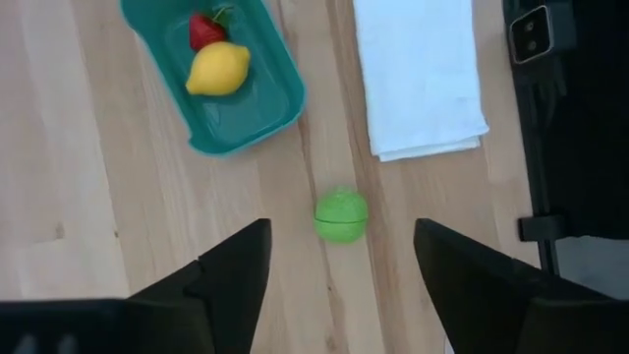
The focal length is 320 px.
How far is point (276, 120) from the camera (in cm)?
30.5
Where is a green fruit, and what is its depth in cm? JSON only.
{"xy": [341, 214], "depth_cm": 27.7}
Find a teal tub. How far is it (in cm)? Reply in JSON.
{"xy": [234, 119], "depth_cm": 30.3}
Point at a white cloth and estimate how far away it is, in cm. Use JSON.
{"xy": [416, 32], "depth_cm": 30.9}
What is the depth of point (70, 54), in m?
0.292
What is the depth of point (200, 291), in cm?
6.1
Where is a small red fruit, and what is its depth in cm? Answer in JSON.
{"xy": [208, 33], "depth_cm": 27.3}
